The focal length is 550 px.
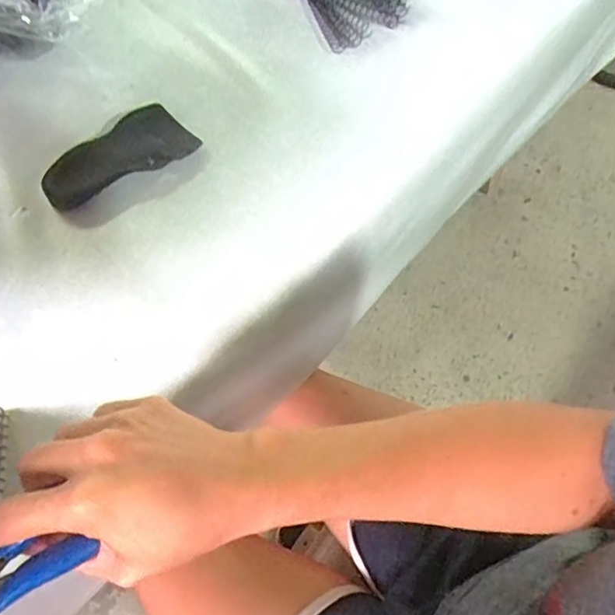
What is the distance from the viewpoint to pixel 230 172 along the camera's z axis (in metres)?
0.438

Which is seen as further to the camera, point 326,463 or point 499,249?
point 499,249

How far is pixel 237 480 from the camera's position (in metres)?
0.258

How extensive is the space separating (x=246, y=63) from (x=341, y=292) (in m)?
0.224

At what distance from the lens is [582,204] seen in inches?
56.68

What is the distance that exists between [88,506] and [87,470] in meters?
0.015

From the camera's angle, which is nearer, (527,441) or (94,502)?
(94,502)

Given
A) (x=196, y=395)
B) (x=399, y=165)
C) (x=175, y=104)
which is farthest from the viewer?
(x=399, y=165)

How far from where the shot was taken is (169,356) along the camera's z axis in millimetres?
364

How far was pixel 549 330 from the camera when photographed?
1.297 m

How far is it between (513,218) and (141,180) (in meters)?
1.207

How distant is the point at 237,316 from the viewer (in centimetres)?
37.8

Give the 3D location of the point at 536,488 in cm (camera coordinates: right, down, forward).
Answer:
(11.7, 9.3, 28.2)

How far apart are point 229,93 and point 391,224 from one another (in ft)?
0.587

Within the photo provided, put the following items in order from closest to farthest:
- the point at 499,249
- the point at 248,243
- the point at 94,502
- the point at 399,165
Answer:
the point at 94,502, the point at 248,243, the point at 399,165, the point at 499,249

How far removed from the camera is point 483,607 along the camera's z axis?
36.1 cm

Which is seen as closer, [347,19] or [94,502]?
[94,502]

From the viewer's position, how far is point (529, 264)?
4.521 ft

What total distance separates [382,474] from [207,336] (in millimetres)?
156

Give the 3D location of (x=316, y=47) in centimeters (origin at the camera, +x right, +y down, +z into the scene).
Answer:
(0.9, -23.7, 50.6)

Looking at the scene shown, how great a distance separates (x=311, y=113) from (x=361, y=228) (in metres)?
0.121

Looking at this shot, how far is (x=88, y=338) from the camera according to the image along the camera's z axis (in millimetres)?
366

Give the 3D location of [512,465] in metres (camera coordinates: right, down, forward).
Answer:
(0.104, 0.080, 0.279)
